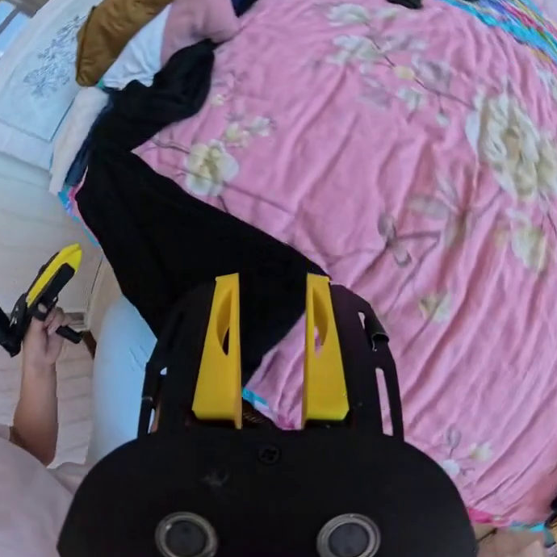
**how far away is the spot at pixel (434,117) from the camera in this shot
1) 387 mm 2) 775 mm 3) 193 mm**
3

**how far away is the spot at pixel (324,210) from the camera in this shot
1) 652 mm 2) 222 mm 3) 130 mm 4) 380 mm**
2

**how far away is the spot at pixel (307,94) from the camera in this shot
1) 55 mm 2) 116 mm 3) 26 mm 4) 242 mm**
4

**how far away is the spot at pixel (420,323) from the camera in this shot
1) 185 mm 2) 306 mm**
1

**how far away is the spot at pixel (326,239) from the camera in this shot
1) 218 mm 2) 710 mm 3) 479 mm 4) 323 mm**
1

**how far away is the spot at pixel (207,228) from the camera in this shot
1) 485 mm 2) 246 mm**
2

